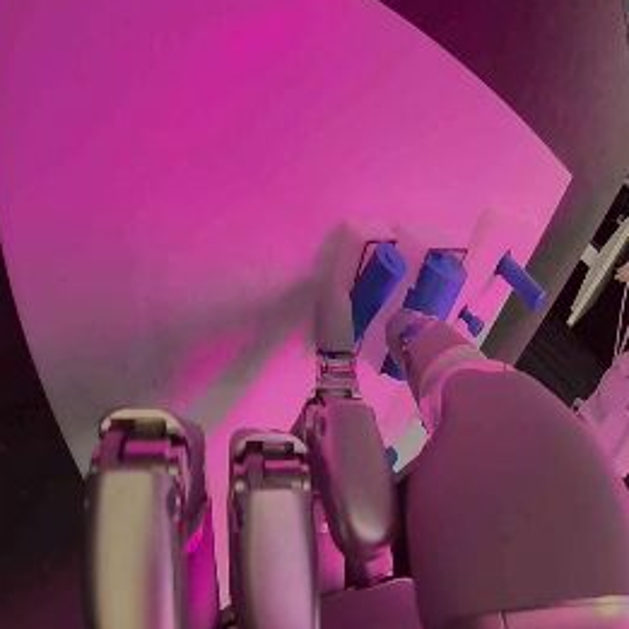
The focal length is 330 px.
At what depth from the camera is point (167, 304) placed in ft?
0.33

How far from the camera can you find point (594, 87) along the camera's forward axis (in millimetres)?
191

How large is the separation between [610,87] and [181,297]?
38.0 cm

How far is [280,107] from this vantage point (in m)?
0.09

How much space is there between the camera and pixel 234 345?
4.96 inches

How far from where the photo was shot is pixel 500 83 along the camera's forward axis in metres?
0.13

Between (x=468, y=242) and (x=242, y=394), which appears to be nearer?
(x=242, y=394)

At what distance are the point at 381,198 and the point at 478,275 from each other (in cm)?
13.0

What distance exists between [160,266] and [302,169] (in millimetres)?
50

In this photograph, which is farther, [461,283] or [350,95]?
[461,283]

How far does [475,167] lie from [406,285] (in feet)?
0.23

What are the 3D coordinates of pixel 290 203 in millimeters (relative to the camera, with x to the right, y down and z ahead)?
(-9, -30, 110)

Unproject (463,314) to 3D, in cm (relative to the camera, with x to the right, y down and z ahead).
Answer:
(11.3, -0.3, 23.2)

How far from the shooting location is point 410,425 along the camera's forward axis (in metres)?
0.34

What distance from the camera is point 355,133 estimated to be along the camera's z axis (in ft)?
0.36

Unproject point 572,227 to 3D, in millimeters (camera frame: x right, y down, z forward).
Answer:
(345, -116, 356)

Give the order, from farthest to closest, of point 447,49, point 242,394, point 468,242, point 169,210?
point 468,242
point 242,394
point 447,49
point 169,210

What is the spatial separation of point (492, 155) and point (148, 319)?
178mm

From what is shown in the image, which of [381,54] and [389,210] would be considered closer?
[381,54]

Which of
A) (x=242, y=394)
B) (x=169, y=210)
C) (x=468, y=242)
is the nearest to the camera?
(x=169, y=210)

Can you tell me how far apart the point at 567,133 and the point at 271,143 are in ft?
0.84

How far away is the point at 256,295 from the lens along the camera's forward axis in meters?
0.12

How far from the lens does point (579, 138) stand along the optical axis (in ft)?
0.73
